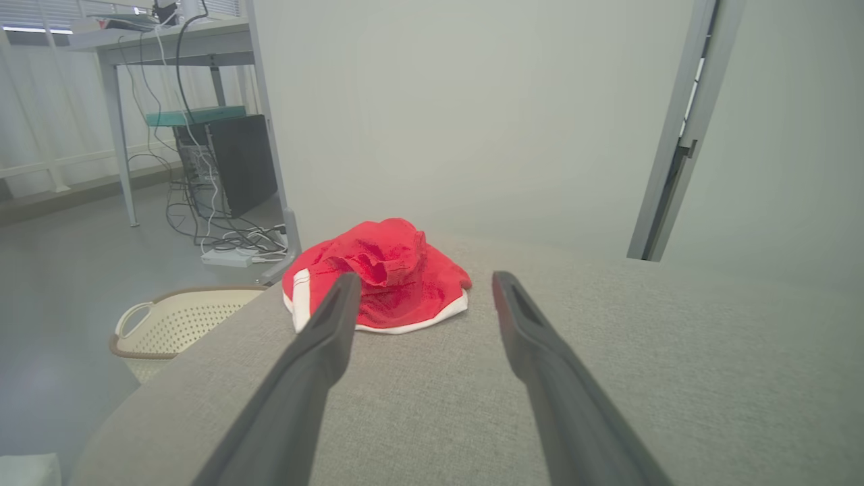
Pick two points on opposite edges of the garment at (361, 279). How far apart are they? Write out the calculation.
True span ≈ 19.7 cm
Edge pixels: (283, 289), (461, 268)
Span in the image = sqrt((461 - 283)^2 + (289 - 268)^2) = 179 px
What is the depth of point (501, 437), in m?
0.212
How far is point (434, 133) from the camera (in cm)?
75.8
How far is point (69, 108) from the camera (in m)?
1.481
